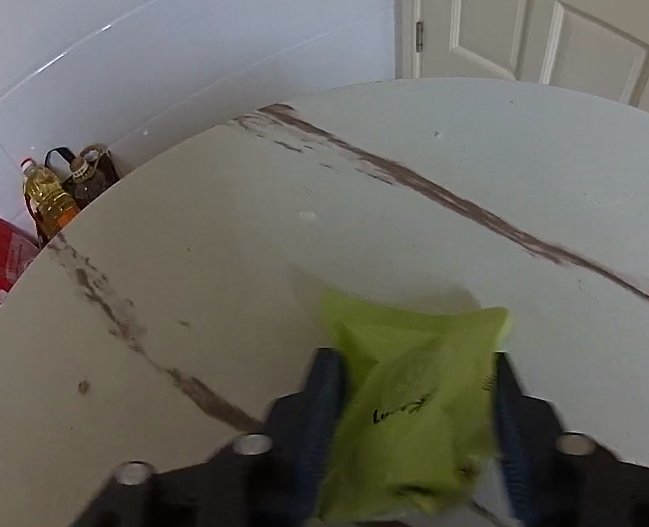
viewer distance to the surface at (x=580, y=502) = 5.7 cm.
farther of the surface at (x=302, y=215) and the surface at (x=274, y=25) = The surface at (x=274, y=25).
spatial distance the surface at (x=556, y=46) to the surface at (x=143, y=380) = 100.2 cm.
